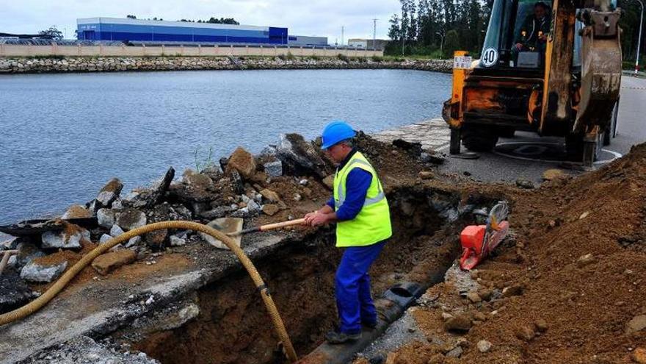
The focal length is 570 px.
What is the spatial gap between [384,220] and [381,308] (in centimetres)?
120

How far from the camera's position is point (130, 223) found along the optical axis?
6.28 m

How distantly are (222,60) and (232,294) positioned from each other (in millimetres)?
64136

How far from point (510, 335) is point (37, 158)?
13986 mm

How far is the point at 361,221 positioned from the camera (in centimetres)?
450

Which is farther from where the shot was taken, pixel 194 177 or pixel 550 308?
pixel 194 177

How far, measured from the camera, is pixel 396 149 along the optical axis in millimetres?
10328

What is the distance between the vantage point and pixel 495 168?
1020 cm

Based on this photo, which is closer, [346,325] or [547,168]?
[346,325]

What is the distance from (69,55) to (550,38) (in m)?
58.0

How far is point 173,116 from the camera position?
942 inches

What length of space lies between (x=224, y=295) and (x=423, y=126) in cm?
1130

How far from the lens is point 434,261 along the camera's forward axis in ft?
22.3

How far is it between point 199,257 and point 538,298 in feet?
10.6

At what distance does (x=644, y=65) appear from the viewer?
5441cm

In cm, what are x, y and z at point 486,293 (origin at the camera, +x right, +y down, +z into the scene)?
(151, 103, 528)

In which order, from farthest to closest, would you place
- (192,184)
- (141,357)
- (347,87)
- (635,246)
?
1. (347,87)
2. (192,184)
3. (635,246)
4. (141,357)

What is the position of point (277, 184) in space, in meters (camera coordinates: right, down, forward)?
(-0.62, 0.03, 7.88)

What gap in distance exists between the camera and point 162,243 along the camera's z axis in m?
5.95

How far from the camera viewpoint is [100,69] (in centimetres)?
5603

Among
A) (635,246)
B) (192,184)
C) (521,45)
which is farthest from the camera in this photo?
(521,45)

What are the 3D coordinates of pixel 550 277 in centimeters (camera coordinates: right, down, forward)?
(201, 85, 505)

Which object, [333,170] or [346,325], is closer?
[346,325]
